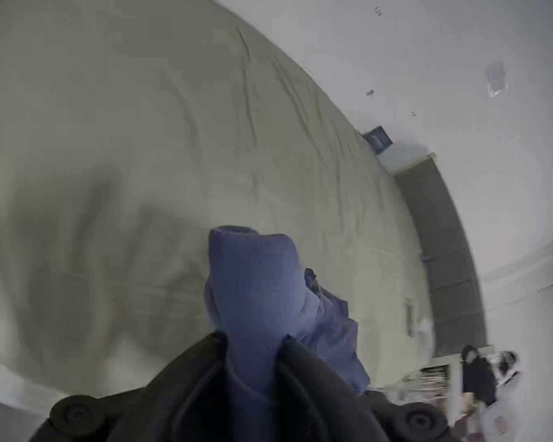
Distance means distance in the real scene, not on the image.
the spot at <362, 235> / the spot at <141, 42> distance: 646 millimeters
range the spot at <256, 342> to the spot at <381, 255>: 659 millimeters
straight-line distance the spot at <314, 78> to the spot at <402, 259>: 907 millimeters
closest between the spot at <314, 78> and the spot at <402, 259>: the spot at <402, 259>
